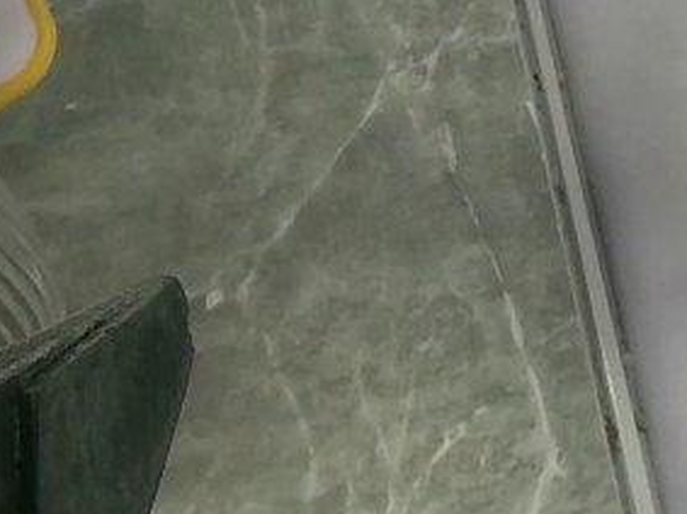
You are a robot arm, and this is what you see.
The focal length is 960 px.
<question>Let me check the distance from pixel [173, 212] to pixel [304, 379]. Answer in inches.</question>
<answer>4.4 inches</answer>
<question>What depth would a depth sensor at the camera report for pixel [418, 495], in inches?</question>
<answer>18.8 inches</answer>
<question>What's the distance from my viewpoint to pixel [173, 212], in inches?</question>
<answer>20.5 inches</answer>
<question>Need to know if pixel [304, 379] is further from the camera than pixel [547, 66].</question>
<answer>Nope</answer>
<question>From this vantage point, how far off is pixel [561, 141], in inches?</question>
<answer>23.1 inches</answer>
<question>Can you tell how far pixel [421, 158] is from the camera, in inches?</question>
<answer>21.7 inches</answer>
